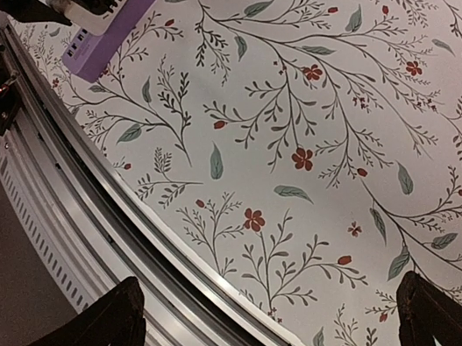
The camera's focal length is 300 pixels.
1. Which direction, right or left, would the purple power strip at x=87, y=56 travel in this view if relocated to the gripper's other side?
right
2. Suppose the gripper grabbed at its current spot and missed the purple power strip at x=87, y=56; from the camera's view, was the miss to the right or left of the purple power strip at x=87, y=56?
right
